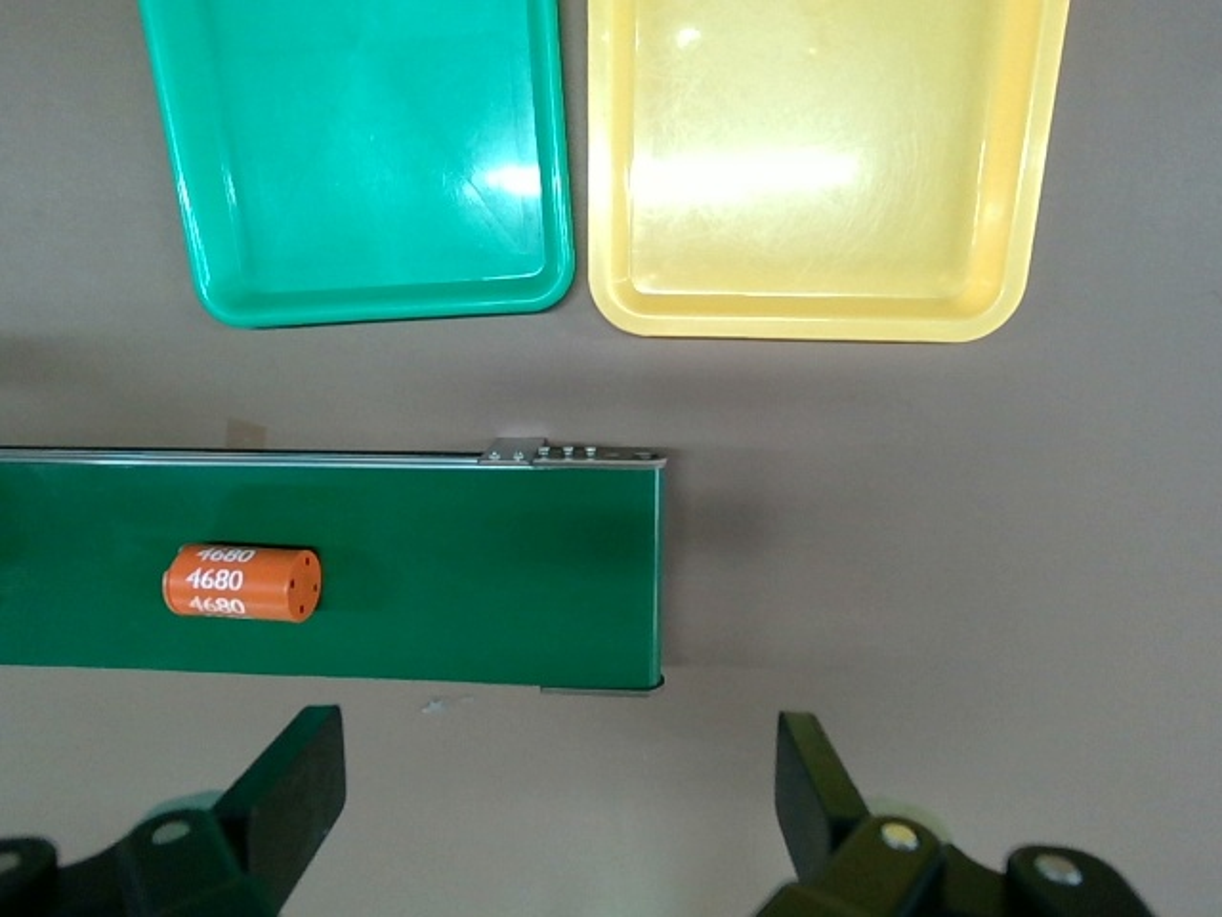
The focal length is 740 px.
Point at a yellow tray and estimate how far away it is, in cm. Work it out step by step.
Location: (816, 167)
Opposite edges: (590, 170), (1041, 170)
Span in the image = 1041 − 590 = 451 px
Real span ≈ 26.4 cm
Depth = focal length × real span / span in the image = 740 × 26.4 / 451 = 43.3 cm
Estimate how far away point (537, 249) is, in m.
0.483
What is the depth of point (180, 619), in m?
0.497
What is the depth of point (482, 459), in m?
0.459
